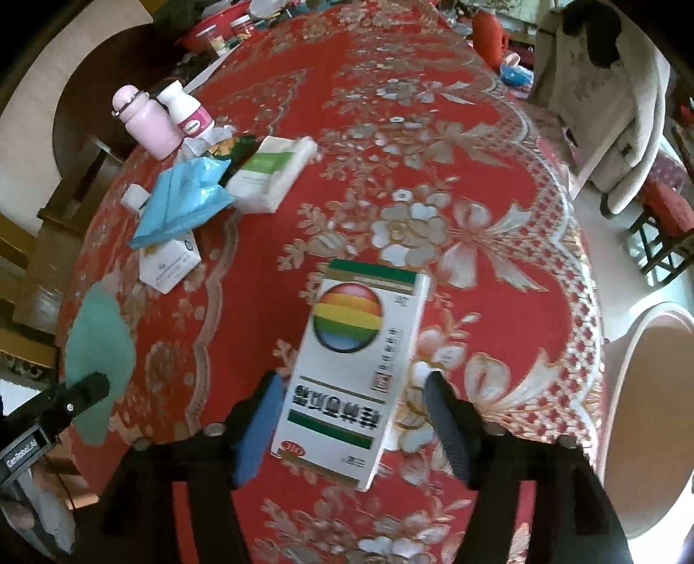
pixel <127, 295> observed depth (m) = 0.226
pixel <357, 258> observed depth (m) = 0.163
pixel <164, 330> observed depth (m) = 0.190
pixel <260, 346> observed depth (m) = 0.161
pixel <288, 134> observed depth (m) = 0.231
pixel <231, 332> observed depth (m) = 0.170
